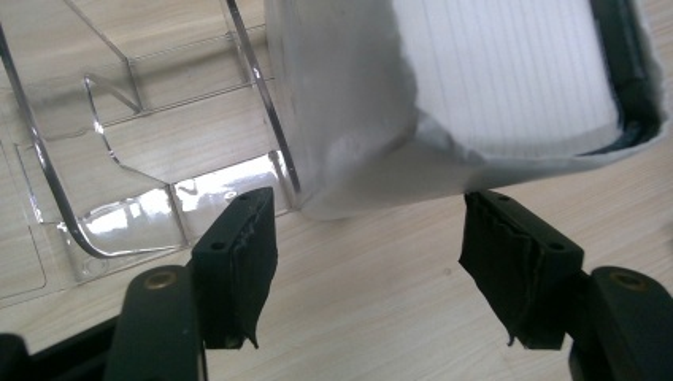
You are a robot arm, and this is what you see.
Q: Tell me the distance from the camera to the surface at (605,202). (Unit: cm)
A: 29.6cm.
Q: what is distance of the surface at (602,296) to the camera
(Unit: cm)
A: 6.0cm.
Q: Between the surface at (623,246) and the surface at (342,302), what's closest to the camera?
A: The surface at (342,302).
Q: What is the direct line distance between the surface at (623,246) and the surface at (342,302) in cm?
A: 24.8cm.
